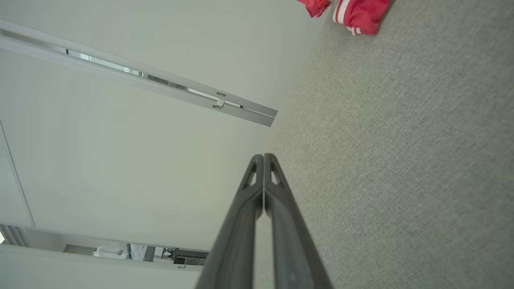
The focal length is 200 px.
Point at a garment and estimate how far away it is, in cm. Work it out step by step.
Position in the image: (357, 13)
Edges: (333, 17), (382, 17)
Span in the image = 382 − 333 = 49 px
Actual span ≈ 5.3 cm
Depth = focal length × actual span / span in the image = 200 × 5.3 / 49 = 21.6 cm
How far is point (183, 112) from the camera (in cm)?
76.3
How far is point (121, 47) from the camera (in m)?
0.625
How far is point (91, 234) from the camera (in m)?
1.078
